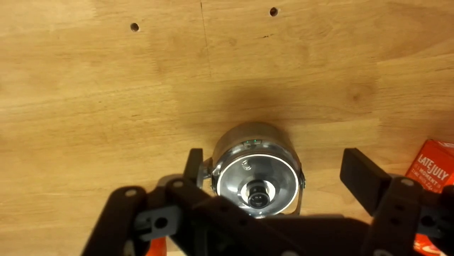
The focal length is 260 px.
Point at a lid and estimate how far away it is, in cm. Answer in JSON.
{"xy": [257, 181], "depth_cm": 28.8}
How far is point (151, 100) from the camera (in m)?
0.342
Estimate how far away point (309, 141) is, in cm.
36.6
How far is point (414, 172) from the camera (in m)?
0.363
